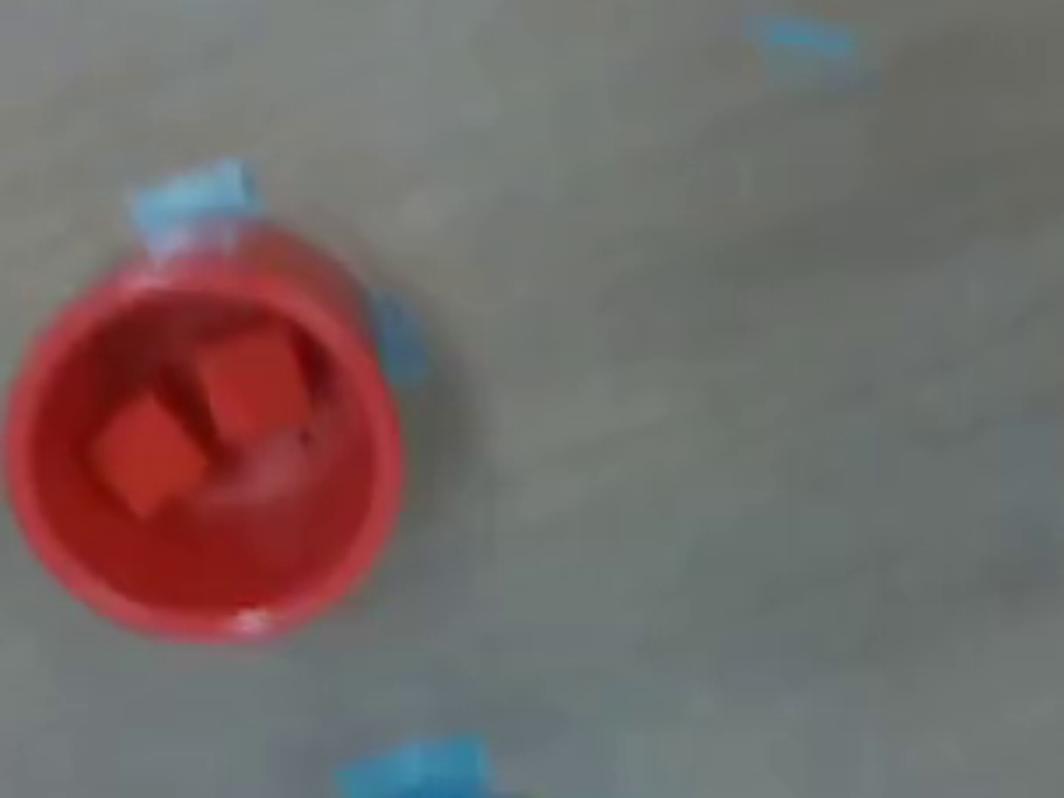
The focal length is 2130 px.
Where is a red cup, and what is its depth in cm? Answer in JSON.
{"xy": [288, 519], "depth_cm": 56.9}
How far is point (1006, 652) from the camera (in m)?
0.598
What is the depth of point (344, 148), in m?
0.551
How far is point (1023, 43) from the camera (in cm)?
53.5
